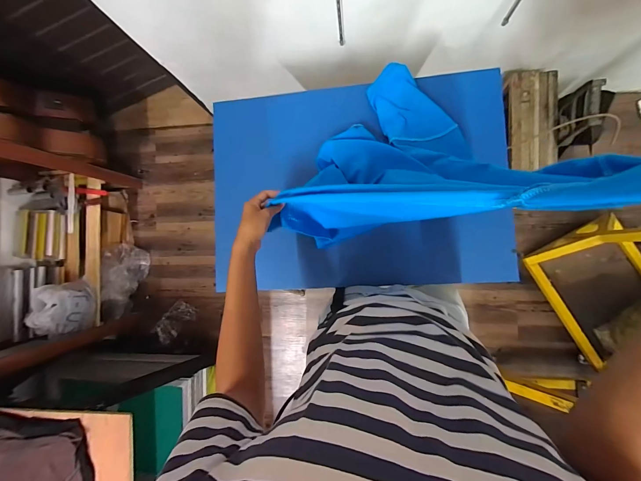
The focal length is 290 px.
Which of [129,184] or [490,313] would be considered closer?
[490,313]

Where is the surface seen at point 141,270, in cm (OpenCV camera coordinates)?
(-98.7, 16.6, 160.1)

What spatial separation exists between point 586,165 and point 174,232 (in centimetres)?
167.7

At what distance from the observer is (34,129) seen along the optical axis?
3.642ft

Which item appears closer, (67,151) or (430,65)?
(430,65)

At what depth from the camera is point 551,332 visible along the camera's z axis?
4.380 feet

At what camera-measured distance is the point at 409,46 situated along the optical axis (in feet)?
3.30

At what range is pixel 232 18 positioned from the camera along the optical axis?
0.93 m

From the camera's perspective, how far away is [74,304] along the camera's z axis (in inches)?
48.07

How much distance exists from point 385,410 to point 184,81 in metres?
1.35

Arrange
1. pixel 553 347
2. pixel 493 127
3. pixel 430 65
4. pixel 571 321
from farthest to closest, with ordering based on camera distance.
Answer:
pixel 553 347
pixel 571 321
pixel 430 65
pixel 493 127

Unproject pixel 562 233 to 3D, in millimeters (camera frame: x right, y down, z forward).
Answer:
(1092, -33, 1306)

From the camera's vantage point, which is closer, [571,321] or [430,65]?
[430,65]

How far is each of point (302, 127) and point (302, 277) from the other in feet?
1.26

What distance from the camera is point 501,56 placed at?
0.99 metres

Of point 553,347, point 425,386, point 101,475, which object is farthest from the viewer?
point 553,347

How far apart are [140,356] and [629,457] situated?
5.523 ft

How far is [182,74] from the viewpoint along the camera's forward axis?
1.14 meters

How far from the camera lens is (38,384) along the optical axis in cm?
123.1

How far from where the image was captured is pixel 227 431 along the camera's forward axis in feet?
0.99

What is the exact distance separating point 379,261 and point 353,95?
40.8cm

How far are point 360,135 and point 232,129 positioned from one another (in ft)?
1.05

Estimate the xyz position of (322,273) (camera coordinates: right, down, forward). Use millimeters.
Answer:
(4, 77, 679)
